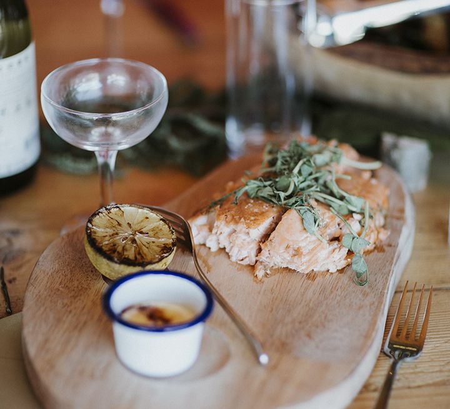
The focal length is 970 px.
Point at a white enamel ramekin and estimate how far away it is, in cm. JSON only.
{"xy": [158, 339], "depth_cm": 59.4}
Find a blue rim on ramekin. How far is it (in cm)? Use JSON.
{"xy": [157, 328], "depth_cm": 58.7}
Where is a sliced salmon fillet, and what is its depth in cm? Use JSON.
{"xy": [289, 231], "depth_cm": 69.2}
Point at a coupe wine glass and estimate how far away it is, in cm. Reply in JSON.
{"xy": [104, 108], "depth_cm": 80.2}
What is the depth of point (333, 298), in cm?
68.3
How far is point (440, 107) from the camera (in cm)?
90.2
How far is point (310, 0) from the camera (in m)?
0.92
